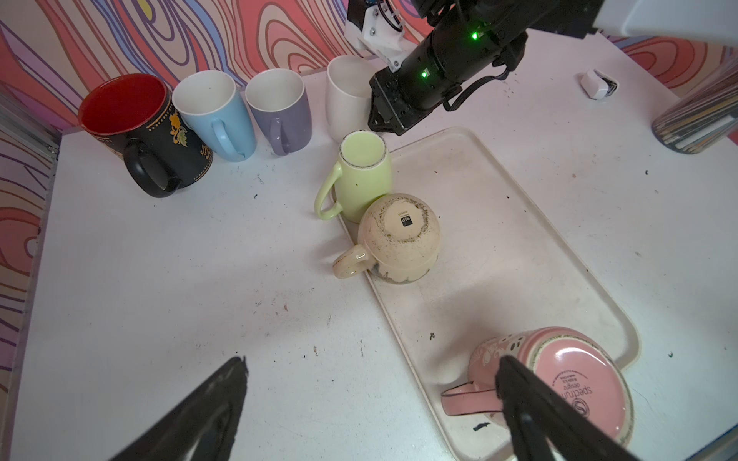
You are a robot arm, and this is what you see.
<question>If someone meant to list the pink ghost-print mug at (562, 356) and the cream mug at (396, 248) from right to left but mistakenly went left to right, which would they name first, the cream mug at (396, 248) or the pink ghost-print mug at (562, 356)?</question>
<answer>The cream mug</answer>
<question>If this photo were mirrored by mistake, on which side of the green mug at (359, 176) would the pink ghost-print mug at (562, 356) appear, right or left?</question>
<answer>Left</answer>
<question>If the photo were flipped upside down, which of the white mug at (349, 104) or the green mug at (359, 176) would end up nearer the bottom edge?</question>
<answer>The white mug</answer>
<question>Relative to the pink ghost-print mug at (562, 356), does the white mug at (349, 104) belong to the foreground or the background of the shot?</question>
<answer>The background</answer>
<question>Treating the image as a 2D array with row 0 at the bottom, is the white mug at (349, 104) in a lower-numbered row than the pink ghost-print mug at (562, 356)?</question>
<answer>No</answer>
